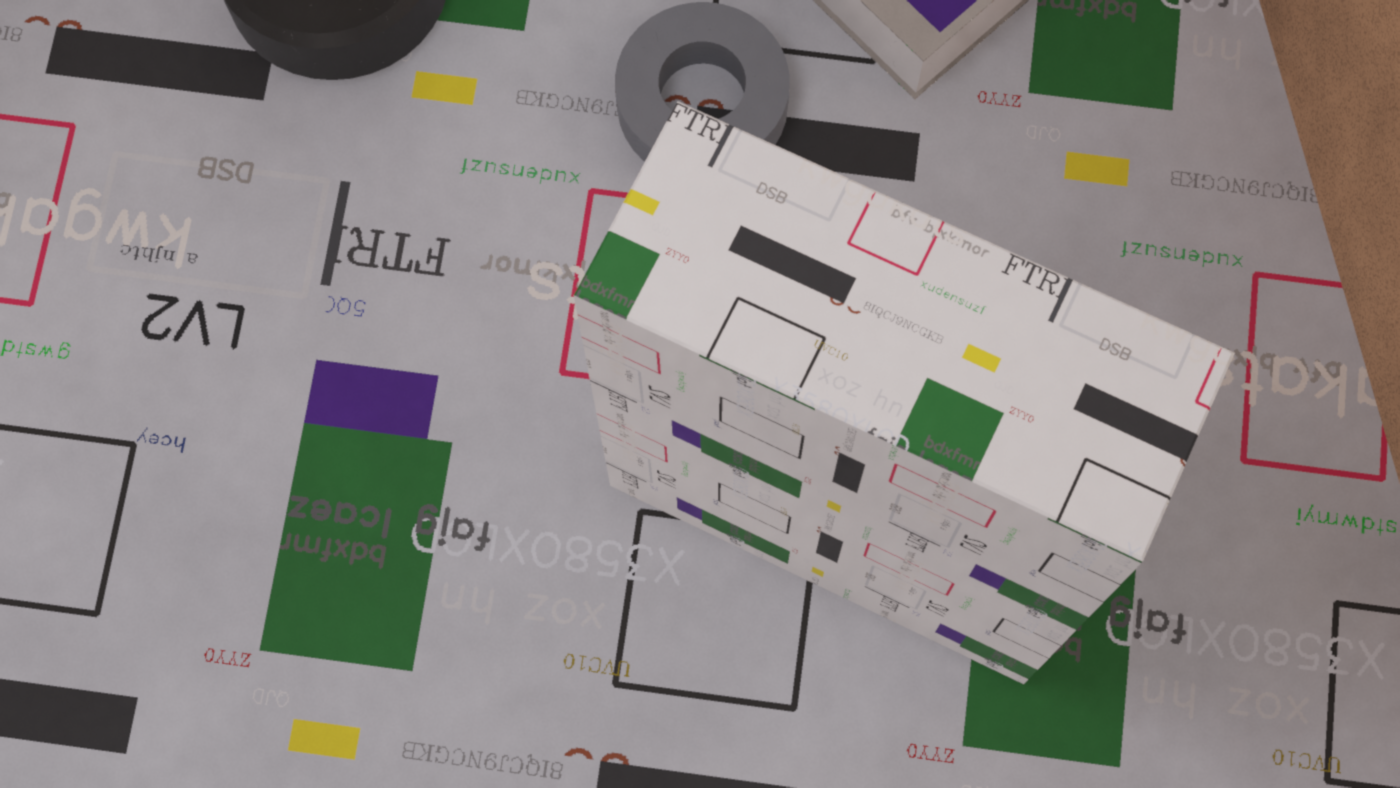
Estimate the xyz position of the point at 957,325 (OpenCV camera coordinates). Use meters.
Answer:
(0.066, -0.018, 0.542)

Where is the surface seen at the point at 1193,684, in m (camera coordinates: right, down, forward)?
(0.170, 0.100, 0.725)

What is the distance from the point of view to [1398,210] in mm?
701

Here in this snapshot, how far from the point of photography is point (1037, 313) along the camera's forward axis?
1.780 feet

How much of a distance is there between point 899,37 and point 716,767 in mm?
266

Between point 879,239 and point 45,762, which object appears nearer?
point 879,239

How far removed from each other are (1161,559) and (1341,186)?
0.485 ft

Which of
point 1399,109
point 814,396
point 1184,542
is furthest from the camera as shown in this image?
point 1184,542

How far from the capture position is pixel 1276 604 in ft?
2.405

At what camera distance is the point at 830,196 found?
21.73 inches

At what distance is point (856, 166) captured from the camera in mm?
779

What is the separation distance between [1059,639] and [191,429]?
318mm

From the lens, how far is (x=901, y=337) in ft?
1.775

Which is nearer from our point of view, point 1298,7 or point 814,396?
point 814,396

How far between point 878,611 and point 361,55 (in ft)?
0.903

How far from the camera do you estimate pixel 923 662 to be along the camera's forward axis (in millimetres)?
728

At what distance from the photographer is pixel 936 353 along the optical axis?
54.0 cm

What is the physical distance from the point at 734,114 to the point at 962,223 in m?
0.093

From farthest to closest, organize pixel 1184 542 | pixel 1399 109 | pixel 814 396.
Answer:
pixel 1184 542 → pixel 1399 109 → pixel 814 396

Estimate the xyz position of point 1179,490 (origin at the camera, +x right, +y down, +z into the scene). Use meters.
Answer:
(0.169, 0.034, 0.745)

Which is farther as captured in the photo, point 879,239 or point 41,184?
point 41,184

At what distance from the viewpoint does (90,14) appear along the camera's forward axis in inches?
31.43

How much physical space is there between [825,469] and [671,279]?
7.8 centimetres
